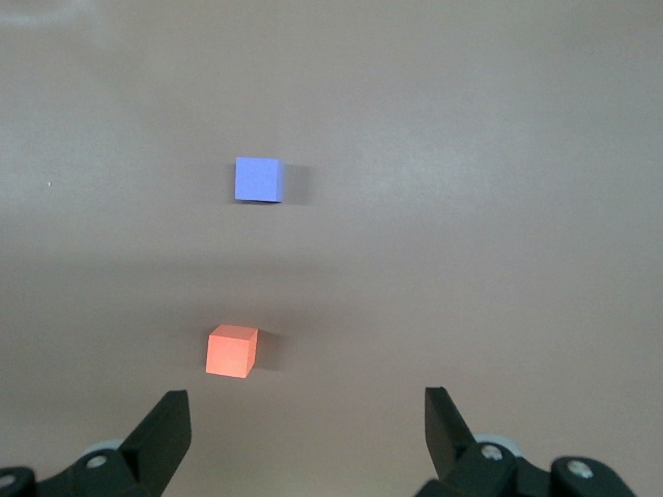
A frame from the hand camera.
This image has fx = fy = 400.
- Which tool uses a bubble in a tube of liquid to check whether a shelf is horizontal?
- A spirit level does that.
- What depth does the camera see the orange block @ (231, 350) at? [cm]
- about 60 cm
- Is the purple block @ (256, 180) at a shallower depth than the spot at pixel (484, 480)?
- no
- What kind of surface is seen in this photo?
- It is a plain, smooth grey surface with a slight sheen.
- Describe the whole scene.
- A blue block and an orange block sit apart on a plain grey surface, casting soft shadows. Two black gripper fingers reach in from the bottom corners, and the rest of the surface is mostly empty.
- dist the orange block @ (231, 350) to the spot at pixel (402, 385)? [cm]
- about 28 cm
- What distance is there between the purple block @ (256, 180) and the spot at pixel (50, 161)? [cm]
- about 36 cm
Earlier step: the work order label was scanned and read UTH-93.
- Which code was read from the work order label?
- The work order label read UTH-93.
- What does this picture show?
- It shows a robot gripper's view of two small coloured blocks, one blue and one orange, on a bare grey surface.
